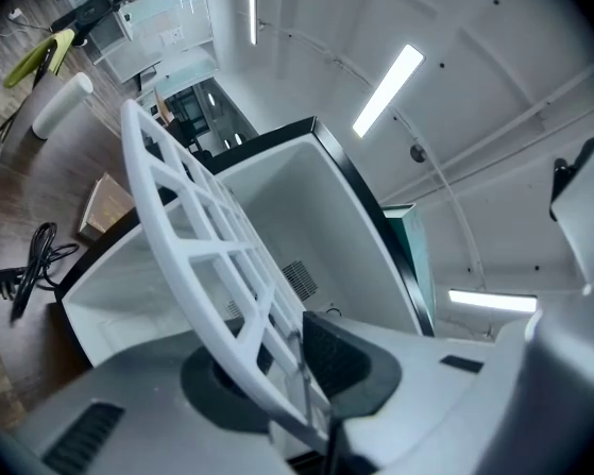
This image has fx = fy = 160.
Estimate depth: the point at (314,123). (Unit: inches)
6.5 in.
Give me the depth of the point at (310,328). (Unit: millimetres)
89 mm.
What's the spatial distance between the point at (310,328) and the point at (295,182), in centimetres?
20.3 cm.
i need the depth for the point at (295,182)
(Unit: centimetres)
23.6 cm.
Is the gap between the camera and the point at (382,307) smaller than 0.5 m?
Yep.
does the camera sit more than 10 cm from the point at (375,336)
Nope.
